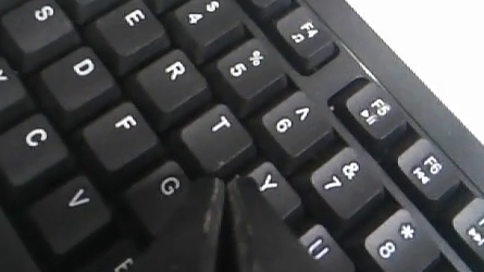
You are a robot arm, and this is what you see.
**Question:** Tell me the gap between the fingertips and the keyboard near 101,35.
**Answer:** The gap is 0.062 m.

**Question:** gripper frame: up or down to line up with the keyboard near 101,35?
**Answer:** The gripper should go up.

